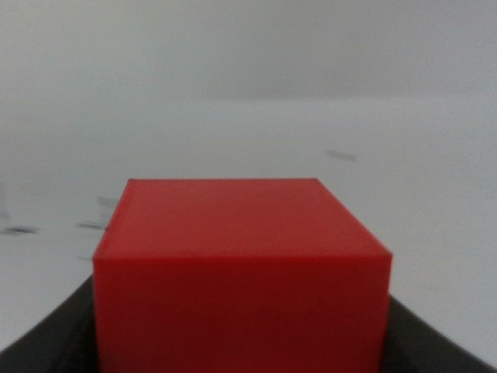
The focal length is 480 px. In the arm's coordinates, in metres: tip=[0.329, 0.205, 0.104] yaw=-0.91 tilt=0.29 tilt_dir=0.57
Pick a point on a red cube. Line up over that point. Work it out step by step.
Red cube: pixel (241, 271)
Going straight down, the gripper lands at: (222, 313)
Gap right in the picture ≈ 0.001 m
Gap up in the picture ≈ 0.019 m
Picture right, in the arm's axes = (cos(yaw), sin(yaw)) = (cos(-0.91), sin(-0.91)) = (0.614, -0.790)
Picture up, in the arm's axes = (-sin(yaw), cos(yaw)) = (0.790, 0.614)
Move = gap right · picture right + gap up · picture up = 0.001 · (0.614, -0.790) + 0.019 · (0.790, 0.614) = (0.016, 0.011) m
New position = tip + move = (0.329, 0.205) + (0.016, 0.011) = (0.345, 0.216) m
Length of the move = √(0.016² + 0.011²) = 0.019 m
Lined up before the move (within 0.02 m)? 0.019 < 0.02, so yes
